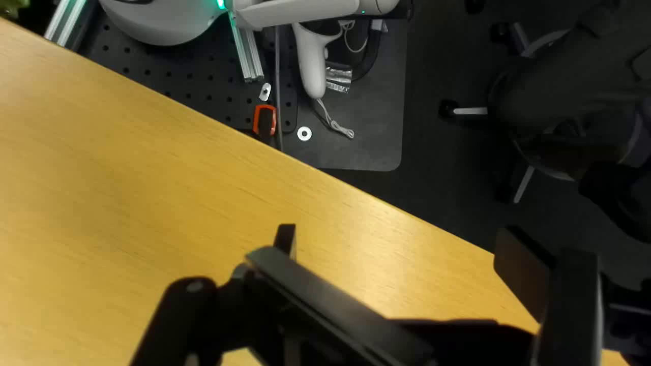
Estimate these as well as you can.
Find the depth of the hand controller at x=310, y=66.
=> 44.0 centimeters, roughly.
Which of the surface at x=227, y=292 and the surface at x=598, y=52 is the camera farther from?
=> I think the surface at x=598, y=52.
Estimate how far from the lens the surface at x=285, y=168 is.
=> Somewhere near 35.8 centimeters.
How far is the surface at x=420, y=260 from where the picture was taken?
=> The surface at x=420, y=260 sits about 37.5 centimeters away.
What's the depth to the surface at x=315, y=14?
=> 35.2 centimeters, roughly.
